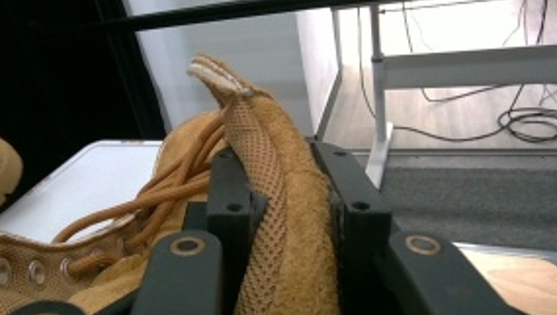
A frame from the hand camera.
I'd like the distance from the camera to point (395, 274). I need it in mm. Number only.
73
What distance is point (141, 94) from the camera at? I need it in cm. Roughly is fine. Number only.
171
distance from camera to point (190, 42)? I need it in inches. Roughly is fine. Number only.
70
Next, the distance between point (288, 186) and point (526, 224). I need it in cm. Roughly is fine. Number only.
151
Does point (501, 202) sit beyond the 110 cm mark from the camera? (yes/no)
Yes.
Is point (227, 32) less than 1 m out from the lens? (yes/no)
No.
